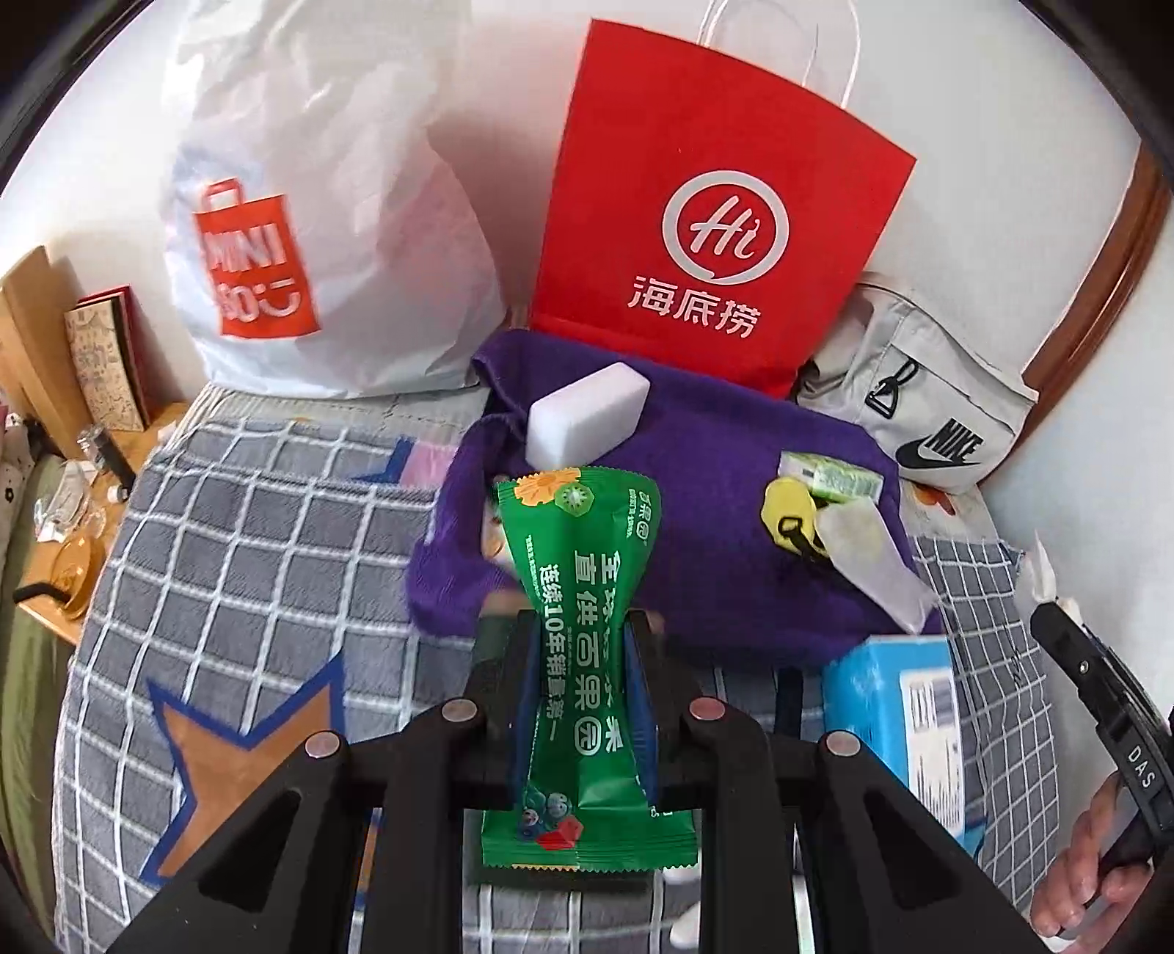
- From the camera's point of view, is the green snack packet located at (580, 588) or the grey Nike bag located at (932, 426) farther away?
(A) the grey Nike bag
(B) the green snack packet
- (A)
- wondering how long the white foam block located at (588, 412) is
(A) 6.5 inches
(B) 3.5 inches
- (B)
- Which has the lower depth value, the small green pack located at (830, 478) or the red paper bag located at (720, 221)?
(A) the red paper bag
(B) the small green pack
- (A)
- Which one's further back, the grey checked cover located at (257, 551) or the white plastic bag located at (309, 221)?
(A) the grey checked cover
(B) the white plastic bag
- (A)
